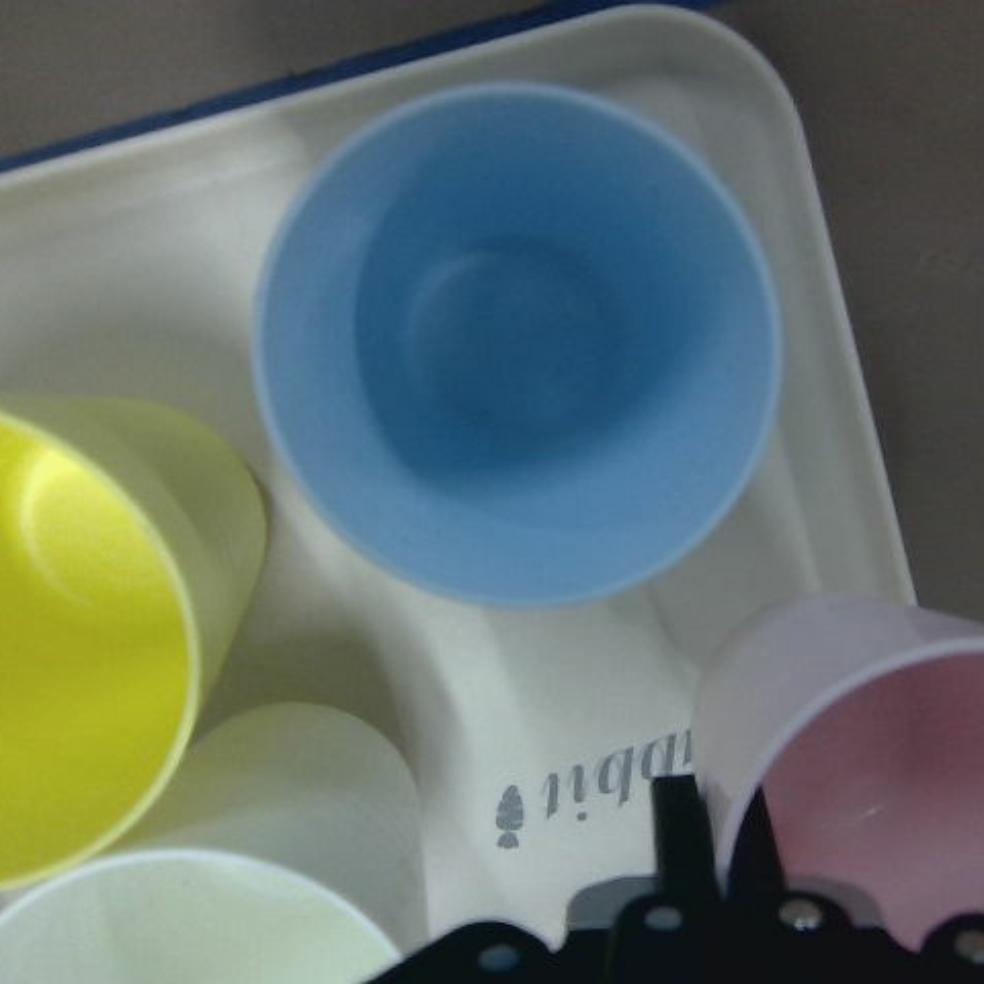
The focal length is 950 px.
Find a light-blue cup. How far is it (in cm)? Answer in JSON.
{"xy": [517, 333], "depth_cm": 21.3}
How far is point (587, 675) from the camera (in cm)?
23.7
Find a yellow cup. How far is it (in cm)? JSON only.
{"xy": [58, 677], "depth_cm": 19.1}
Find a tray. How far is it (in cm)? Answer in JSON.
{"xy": [117, 255], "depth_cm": 20.3}
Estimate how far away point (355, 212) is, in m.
0.148
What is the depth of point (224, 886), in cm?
21.5
